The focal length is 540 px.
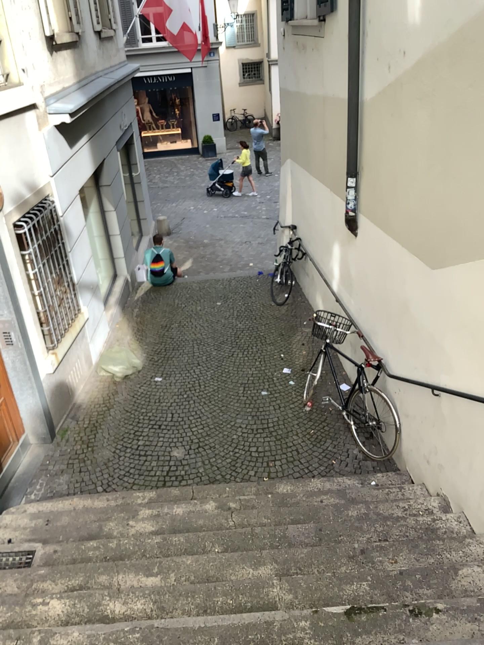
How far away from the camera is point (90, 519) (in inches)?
162

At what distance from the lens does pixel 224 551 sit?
10.9 feet

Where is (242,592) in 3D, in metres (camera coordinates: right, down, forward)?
(0.01, 1.46, 2.84)

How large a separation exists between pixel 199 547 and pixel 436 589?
1448 millimetres

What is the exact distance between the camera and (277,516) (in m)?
3.82

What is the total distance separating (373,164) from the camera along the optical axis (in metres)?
4.66

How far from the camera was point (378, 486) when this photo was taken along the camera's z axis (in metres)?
4.28

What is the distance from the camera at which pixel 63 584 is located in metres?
3.10

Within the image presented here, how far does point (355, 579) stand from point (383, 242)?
2.74 meters

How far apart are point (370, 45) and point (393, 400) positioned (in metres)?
3.00

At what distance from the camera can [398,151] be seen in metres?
4.03

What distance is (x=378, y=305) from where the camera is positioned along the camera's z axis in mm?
4867

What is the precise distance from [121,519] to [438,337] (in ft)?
8.79

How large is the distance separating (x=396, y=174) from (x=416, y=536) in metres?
2.58

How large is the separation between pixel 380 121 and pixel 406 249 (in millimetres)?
1101

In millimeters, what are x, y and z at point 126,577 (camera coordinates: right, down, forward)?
(-672, 1532, 3160)

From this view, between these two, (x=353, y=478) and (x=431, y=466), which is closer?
(x=431, y=466)

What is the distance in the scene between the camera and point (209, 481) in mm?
4895

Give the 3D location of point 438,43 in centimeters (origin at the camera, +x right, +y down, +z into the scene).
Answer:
(117, -161, 318)
